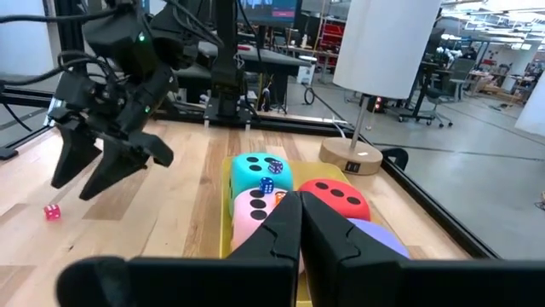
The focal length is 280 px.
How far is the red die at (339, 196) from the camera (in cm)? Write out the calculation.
Real size: about 8.3 cm
Edges: (311, 180), (370, 214)
Apparent size = sqrt((370 - 311)^2 + (214 - 180)^2) = 68 px
Depth = focal length * real size / apparent size = 280 * 8.3 / 68 = 34.2 cm
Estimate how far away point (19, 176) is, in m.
0.410
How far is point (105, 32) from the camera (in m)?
0.314
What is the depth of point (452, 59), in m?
4.389
